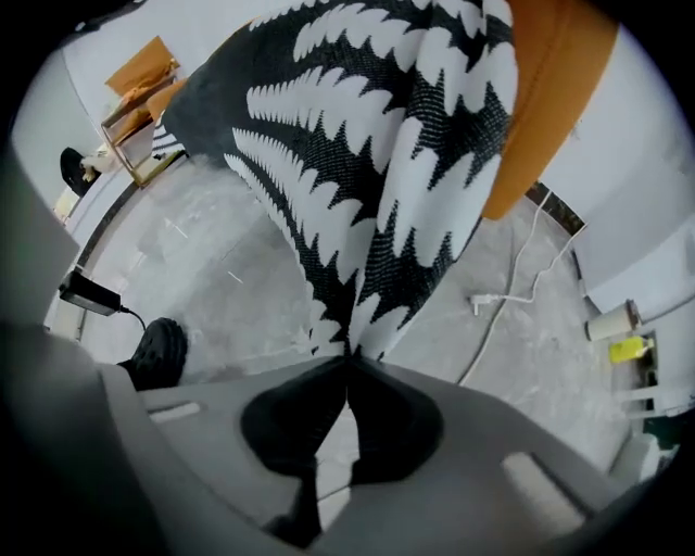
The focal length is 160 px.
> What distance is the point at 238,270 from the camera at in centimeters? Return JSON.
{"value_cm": 27.3}
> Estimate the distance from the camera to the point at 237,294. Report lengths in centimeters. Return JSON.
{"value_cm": 25.4}
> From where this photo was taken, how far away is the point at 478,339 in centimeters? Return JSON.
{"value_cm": 22.8}
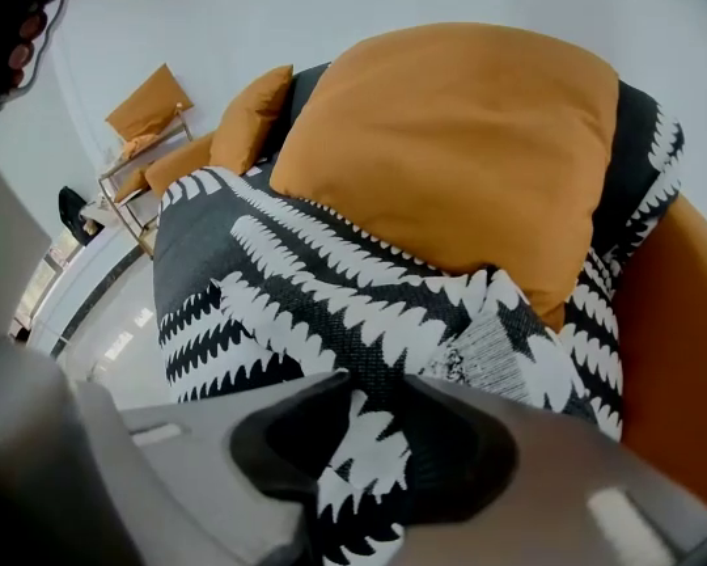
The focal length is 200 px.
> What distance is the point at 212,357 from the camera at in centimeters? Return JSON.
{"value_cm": 17.4}
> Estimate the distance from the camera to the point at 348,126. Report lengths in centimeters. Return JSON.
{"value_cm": 21.5}
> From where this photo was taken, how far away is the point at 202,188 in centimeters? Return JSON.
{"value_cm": 51.0}
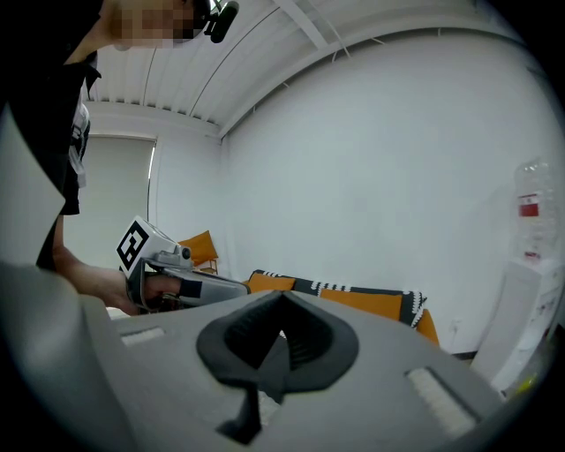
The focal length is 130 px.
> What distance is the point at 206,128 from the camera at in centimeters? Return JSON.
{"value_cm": 182.1}
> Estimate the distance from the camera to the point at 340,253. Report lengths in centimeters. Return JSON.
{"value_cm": 87.6}
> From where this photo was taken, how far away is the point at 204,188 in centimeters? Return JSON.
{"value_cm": 173.6}
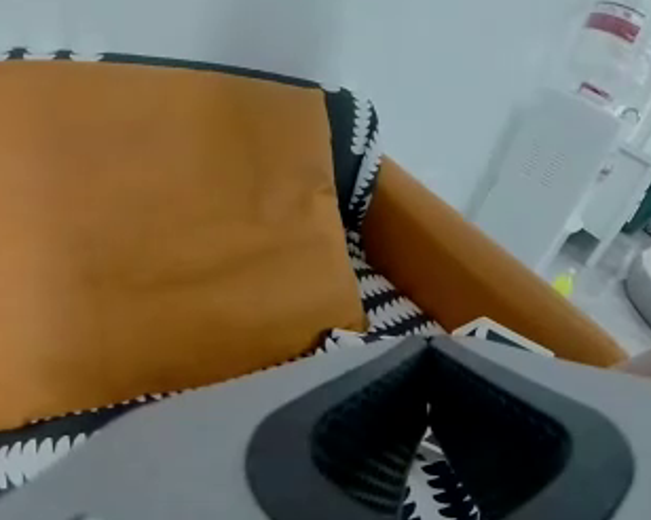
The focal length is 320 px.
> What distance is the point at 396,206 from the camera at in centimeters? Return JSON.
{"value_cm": 54.2}
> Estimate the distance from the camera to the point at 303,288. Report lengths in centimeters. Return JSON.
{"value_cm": 39.9}
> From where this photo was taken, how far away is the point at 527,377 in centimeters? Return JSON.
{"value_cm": 7.1}
